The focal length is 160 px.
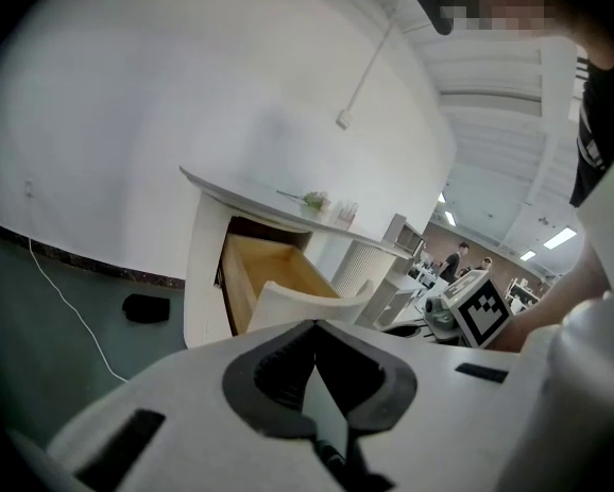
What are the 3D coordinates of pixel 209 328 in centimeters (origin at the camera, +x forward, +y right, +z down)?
(48.1, -34.2, 29.2)

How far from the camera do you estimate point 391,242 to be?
1535 millimetres

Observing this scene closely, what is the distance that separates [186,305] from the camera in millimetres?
523

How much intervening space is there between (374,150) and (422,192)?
41.82 inches

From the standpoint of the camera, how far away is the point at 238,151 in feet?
2.271

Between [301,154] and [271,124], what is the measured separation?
0.762 feet

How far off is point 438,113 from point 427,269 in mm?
3683

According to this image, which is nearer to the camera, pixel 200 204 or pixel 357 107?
pixel 200 204

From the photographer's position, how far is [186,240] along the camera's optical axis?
0.756 metres

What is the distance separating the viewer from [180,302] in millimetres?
788

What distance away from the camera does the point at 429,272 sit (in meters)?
3.548

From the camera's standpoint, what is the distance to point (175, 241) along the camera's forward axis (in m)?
0.730

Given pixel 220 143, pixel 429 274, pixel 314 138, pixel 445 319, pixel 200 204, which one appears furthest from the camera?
pixel 429 274

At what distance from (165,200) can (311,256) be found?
101.0 centimetres

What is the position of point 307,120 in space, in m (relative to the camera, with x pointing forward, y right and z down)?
(0.762, -0.001, -0.709)

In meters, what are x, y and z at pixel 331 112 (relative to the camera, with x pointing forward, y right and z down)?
(0.790, 0.147, -0.815)

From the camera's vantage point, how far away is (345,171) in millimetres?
1028

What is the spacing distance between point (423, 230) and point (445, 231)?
445.7 centimetres

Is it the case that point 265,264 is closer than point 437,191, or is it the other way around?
point 265,264

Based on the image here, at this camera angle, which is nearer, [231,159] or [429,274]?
[231,159]

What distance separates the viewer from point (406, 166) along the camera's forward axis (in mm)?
1299

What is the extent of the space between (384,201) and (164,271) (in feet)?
5.714

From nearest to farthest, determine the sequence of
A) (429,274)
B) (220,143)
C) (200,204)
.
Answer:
(200,204), (220,143), (429,274)
